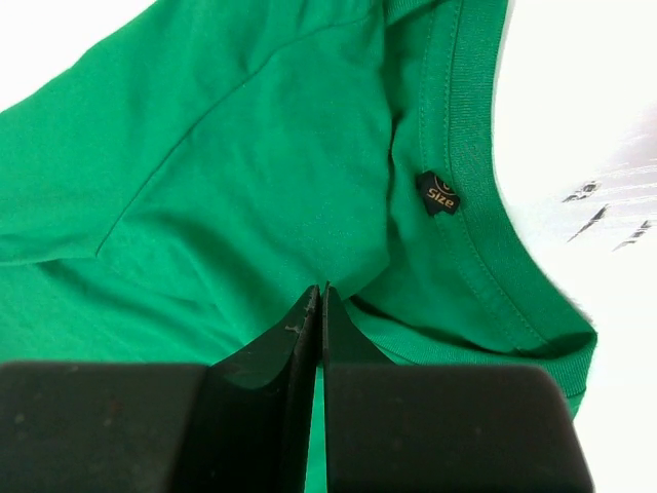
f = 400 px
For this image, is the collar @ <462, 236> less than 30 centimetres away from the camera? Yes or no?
yes
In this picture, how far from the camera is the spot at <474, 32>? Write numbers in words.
fourteen centimetres
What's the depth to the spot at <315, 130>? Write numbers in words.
seventeen centimetres
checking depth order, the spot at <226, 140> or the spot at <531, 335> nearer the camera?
the spot at <531, 335>
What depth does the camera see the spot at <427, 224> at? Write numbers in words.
sixteen centimetres
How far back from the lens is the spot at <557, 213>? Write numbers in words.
fourteen centimetres
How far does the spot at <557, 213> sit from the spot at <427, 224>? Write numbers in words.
five centimetres
